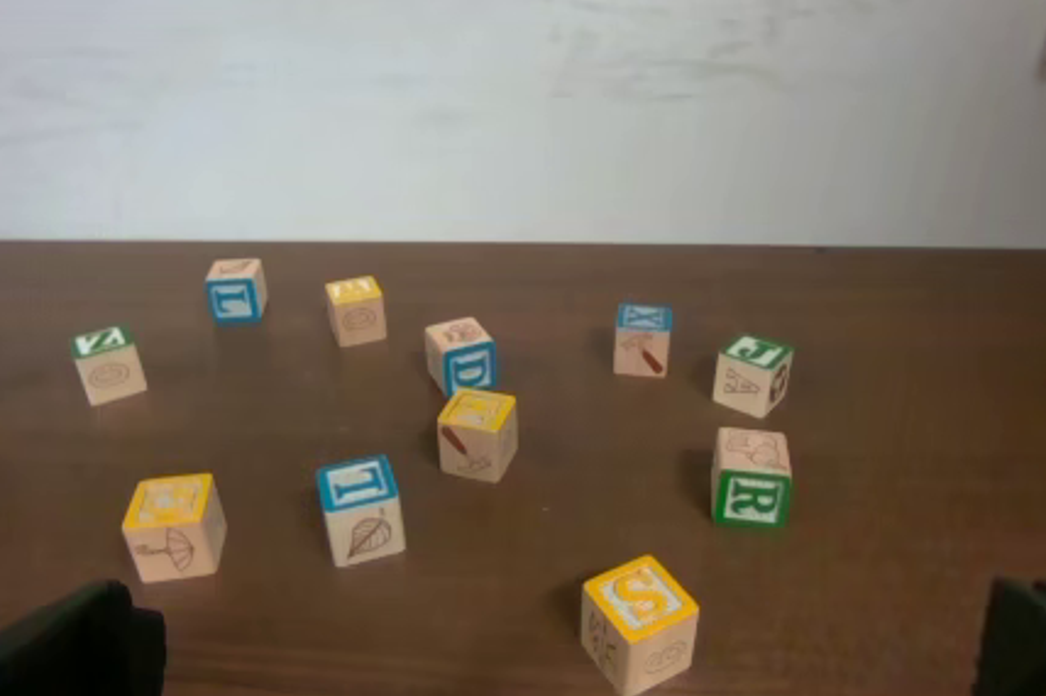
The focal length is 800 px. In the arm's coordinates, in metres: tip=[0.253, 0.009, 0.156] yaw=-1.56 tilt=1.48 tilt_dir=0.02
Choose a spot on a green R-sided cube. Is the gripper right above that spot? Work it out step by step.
Green R-sided cube: at (749, 487)
Where the gripper would land: below the image
Offset right in the image ≈ 0.089 m
Offset up in the image ≈ 0.197 m
Image right, in the arm's axes = (cos(yaw), sin(yaw)) = (cos(-1.56), sin(-1.56)) = (0.011, -1.000)
Image up, in the arm's axes = (-sin(yaw), cos(yaw)) = (1.000, 0.011)
Move = offset right · image right + offset up · image up = 0.089 · (0.011, -1.000) + 0.197 · (1.000, 0.011) = (0.198, -0.087) m
New position = tip + move = (0.253, 0.009) + (0.198, -0.087) = (0.451, -0.078) m
Distance to move = √(0.198² + (-0.087)²) = 0.216 m
Lined up (within 0.02 m)? 0.216 ≥ 0.02, so no
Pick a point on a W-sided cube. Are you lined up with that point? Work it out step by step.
W-sided cube: at (358, 492)
Where the gripper would land: below the image
Offset right in the image ≈ -0.073 m
Offset up in the image ≈ 0.182 m
Image right, in the arm's axes = (cos(yaw), sin(yaw)) = (cos(-1.56), sin(-1.56)) = (0.011, -1.000)
Image up, in the arm's axes = (-sin(yaw), cos(yaw)) = (1.000, 0.011)
Move = offset right · image right + offset up · image up = -0.073 · (0.011, -1.000) + 0.182 · (1.000, 0.011) = (0.181, 0.075) m
New position = tip + move = (0.253, 0.009) + (0.181, 0.075) = (0.434, 0.084) m
Distance to move = √(0.181² + 0.075²) = 0.196 m
Lined up (within 0.02 m)? 0.196 ≥ 0.02, so no
